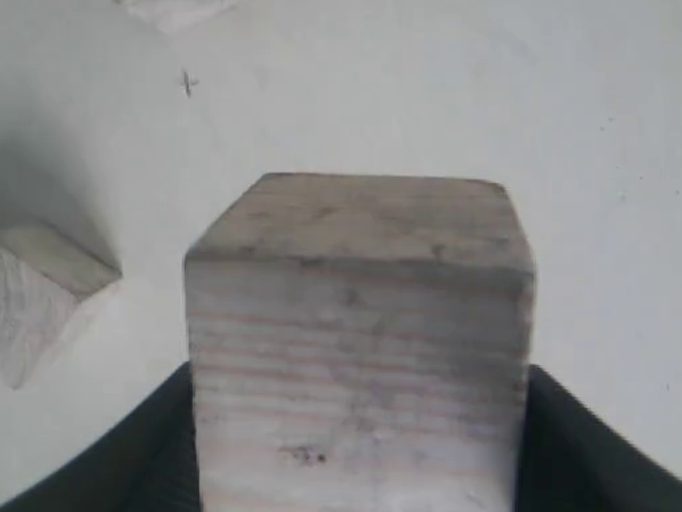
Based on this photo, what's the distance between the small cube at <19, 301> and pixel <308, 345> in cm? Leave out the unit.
15.9

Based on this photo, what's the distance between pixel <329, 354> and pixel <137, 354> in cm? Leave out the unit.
18.9

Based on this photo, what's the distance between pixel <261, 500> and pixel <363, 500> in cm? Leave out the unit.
1.6

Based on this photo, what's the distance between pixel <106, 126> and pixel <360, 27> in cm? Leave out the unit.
10.2

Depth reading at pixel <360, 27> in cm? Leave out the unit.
24.0

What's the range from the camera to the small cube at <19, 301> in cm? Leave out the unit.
21.8

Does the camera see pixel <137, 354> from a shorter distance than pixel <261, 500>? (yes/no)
No.

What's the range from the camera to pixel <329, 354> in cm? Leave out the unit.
9.4

